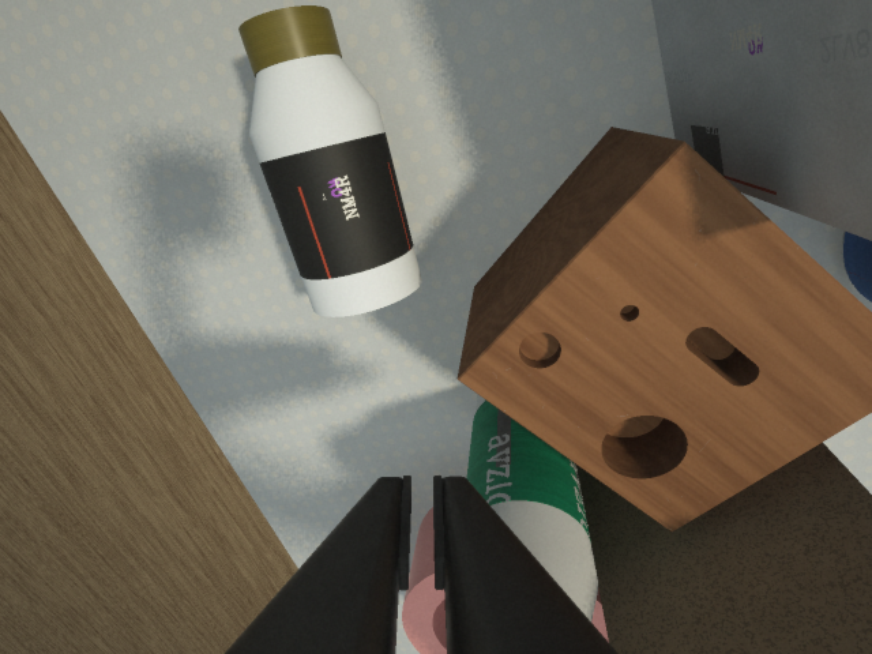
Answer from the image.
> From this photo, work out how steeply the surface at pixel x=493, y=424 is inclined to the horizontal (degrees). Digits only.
90
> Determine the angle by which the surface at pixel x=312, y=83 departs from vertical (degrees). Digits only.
50
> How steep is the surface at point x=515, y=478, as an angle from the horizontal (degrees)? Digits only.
90
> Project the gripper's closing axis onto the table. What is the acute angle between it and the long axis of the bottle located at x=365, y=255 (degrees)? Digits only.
76
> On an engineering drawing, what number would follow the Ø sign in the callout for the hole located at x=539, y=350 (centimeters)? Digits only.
1.1
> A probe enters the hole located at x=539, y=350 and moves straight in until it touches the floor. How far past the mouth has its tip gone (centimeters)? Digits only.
0.5
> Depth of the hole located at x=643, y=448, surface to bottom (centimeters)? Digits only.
1.9
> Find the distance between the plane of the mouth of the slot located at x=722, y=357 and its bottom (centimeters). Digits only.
1.4
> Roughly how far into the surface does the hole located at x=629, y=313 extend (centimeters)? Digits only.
0.5
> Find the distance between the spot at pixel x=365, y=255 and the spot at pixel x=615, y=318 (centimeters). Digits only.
8.4
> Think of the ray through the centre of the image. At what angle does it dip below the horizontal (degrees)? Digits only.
63
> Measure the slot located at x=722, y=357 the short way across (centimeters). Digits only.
0.8
